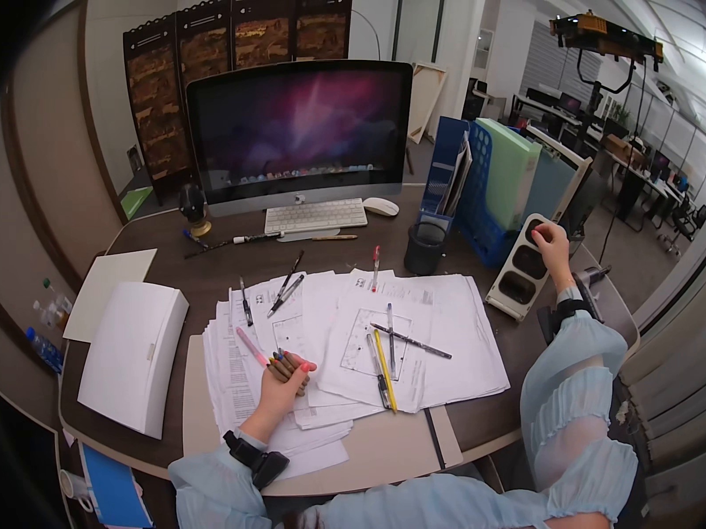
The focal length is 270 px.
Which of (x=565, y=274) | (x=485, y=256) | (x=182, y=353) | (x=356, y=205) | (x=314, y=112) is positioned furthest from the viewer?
(x=356, y=205)

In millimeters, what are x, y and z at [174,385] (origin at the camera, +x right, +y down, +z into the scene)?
(-356, 234, 405)

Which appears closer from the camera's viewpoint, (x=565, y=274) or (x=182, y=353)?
(x=565, y=274)

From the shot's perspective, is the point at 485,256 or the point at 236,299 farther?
the point at 485,256

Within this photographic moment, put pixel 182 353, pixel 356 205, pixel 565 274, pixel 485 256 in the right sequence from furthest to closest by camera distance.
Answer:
pixel 356 205
pixel 485 256
pixel 182 353
pixel 565 274

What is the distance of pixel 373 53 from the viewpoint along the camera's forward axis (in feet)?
10.59

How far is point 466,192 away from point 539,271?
1.011 feet

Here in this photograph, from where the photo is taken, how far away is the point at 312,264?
63.7 centimetres

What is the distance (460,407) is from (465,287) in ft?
0.94

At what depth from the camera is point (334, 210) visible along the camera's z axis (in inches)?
29.92

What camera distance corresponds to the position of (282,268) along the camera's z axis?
2.058 feet

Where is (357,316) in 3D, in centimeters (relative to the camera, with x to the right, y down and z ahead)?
(0.9, 10.2, 52.7)

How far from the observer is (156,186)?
6.277 feet

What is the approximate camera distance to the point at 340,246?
68.1cm

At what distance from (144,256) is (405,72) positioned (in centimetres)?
86.8

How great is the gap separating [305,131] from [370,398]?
1.878 feet

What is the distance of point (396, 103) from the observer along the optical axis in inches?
22.00

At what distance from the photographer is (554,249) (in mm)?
403

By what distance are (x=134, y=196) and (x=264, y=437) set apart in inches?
114.97

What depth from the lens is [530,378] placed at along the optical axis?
13.61 inches

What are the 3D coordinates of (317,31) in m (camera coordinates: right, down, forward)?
(-0.307, -1.647, 1.384)

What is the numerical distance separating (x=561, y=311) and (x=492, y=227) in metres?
0.31
